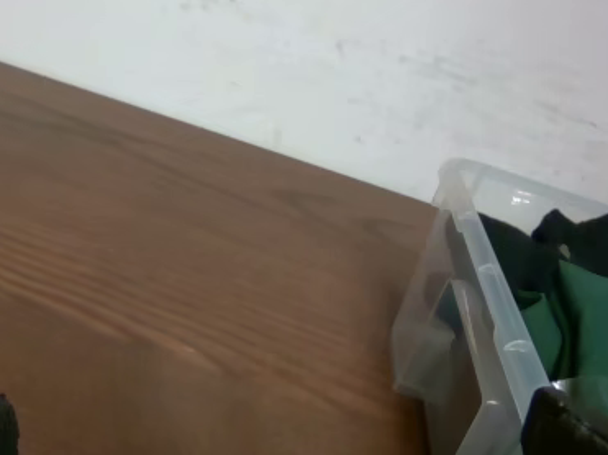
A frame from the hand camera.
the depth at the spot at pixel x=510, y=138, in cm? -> 58.2 cm.
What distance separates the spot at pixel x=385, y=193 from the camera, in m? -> 0.618 m.
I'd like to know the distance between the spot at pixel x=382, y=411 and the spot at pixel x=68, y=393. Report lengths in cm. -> 18.8 cm.
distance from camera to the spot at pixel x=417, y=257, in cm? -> 51.5 cm.
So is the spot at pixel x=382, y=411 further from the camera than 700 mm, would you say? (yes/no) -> No.
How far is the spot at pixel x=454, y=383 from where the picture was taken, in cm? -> 29.5 cm.
